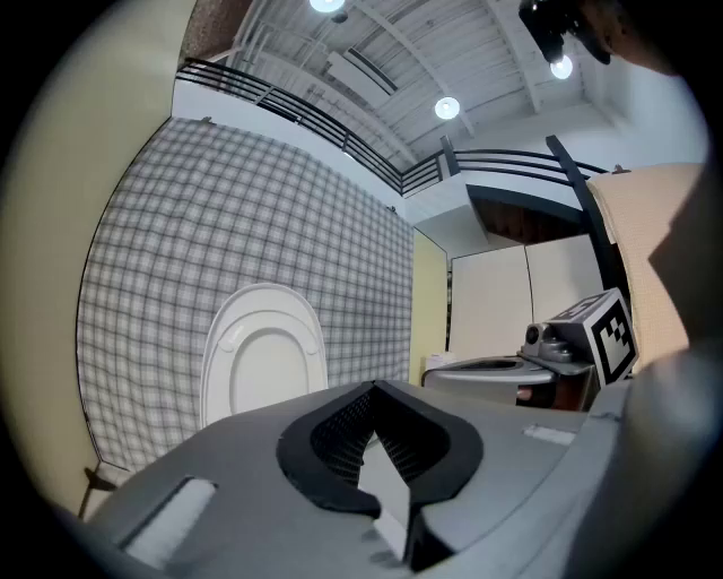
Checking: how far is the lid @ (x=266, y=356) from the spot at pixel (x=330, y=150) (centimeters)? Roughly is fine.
238 centimeters

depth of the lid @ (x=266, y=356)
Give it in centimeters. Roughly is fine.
45 centimeters

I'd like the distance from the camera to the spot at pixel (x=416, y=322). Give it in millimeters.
1357 millimeters

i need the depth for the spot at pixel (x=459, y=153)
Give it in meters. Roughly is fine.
2.18 meters

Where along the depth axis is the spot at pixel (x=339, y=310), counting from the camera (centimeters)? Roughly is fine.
87 centimeters

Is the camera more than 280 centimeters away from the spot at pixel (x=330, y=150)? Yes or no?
no

